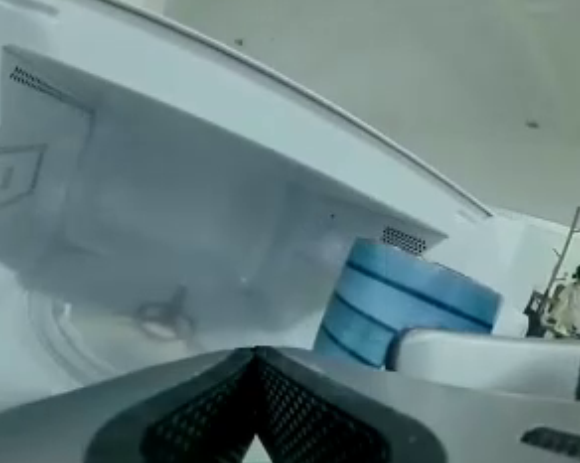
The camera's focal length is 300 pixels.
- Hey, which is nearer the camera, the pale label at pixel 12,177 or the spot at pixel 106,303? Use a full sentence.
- Of the pale label at pixel 12,177 and the spot at pixel 106,303, the shallower in depth is the pale label at pixel 12,177.
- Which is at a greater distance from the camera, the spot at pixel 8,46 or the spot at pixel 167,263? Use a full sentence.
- Of the two, the spot at pixel 8,46 and the spot at pixel 167,263, the farther is the spot at pixel 167,263.
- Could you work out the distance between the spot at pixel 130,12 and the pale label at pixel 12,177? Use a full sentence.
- The actual distance between the spot at pixel 130,12 and the pale label at pixel 12,177 is close to 19.3 cm.
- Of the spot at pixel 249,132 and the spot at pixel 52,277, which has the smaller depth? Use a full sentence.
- In this photo, of the spot at pixel 249,132 and the spot at pixel 52,277, the one closer to the camera is the spot at pixel 249,132.
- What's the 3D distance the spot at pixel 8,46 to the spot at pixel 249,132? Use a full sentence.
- distance from the spot at pixel 8,46 to the spot at pixel 249,132 is roughly 10.9 cm
